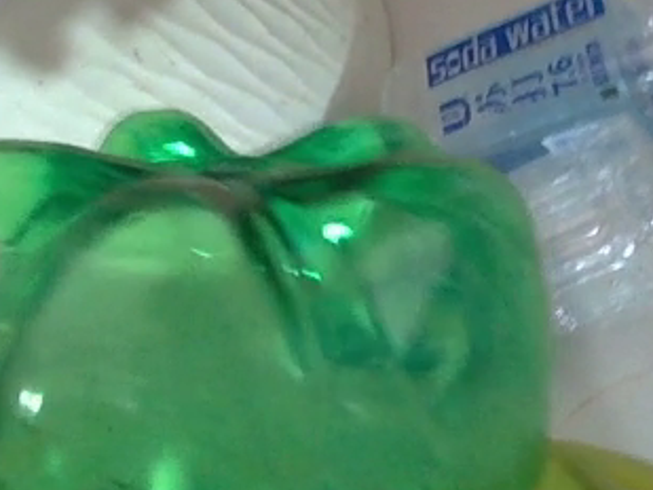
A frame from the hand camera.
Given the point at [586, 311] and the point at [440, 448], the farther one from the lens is the point at [586, 311].
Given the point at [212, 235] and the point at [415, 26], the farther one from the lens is the point at [415, 26].
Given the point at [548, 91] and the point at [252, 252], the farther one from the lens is the point at [548, 91].
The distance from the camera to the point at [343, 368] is 3 inches.
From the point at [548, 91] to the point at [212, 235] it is 10 inches.
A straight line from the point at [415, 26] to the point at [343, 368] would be 15 inches long.
